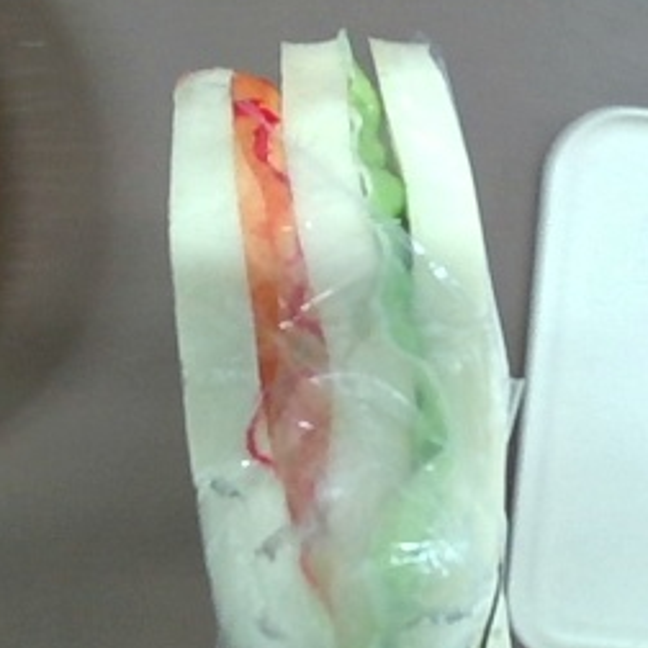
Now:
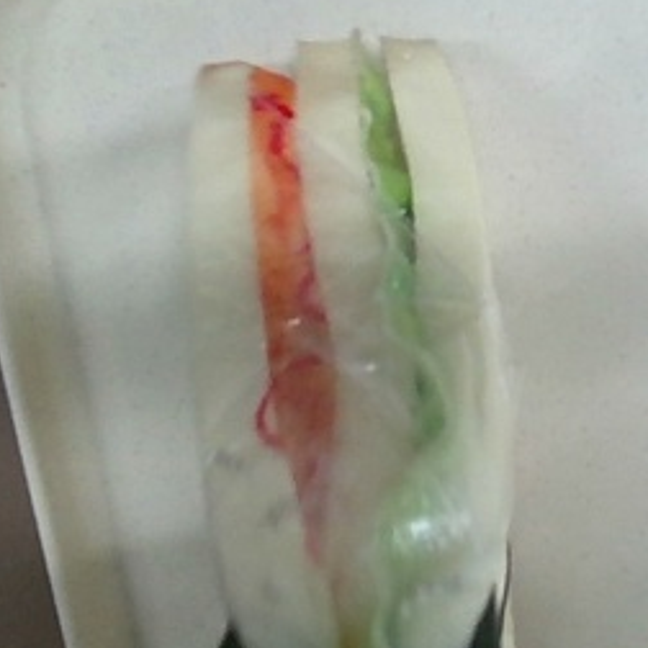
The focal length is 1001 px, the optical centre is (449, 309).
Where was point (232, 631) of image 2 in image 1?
on the gripper
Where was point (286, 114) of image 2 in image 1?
moved
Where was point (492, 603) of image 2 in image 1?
on the gripper
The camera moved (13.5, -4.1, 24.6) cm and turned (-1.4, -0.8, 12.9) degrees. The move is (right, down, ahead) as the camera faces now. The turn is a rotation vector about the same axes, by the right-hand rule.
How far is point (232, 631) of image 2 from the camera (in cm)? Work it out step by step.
Match in image 1: it moves with the camera, so can't triangulate
Estimated depth ~ 13.5 cm
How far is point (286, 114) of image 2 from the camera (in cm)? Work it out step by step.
Match in image 1: it moved, so can't triangulate
Estimated depth ~ 15.6 cm
